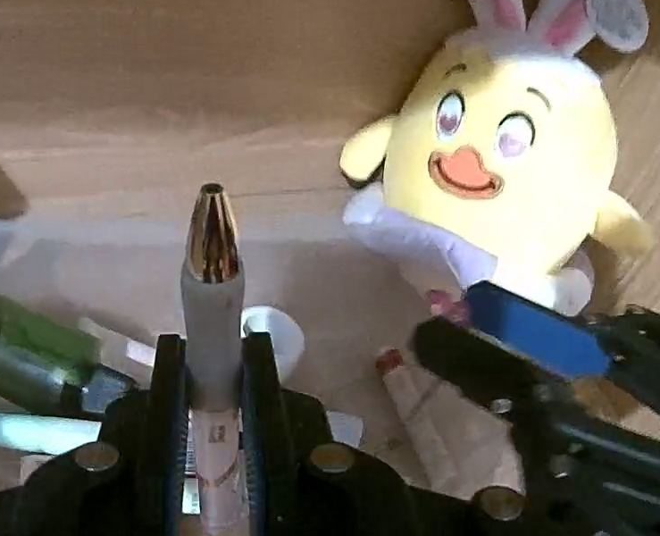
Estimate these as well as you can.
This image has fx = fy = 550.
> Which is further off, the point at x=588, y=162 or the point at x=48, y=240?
the point at x=588, y=162
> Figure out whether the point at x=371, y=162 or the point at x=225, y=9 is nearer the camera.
the point at x=225, y=9
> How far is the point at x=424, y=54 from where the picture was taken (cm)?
~37.2 cm
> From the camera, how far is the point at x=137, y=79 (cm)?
~27.5 cm
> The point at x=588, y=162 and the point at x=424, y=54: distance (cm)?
~14.6 cm
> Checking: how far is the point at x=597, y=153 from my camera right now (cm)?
~29.9 cm
